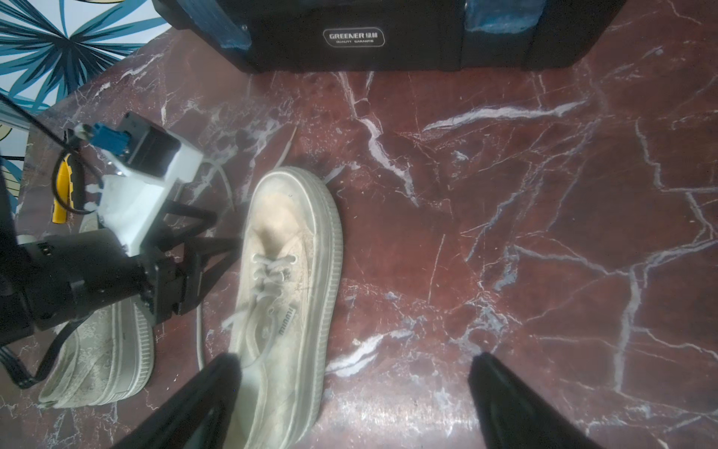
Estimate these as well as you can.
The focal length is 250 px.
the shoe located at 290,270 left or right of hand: Left.
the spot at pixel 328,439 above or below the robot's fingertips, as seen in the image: Below.
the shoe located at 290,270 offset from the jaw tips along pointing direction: 0.13 m.
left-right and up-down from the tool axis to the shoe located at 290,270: 0.06 m to the left and 0.05 m down.
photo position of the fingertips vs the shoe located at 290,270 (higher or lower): Lower.
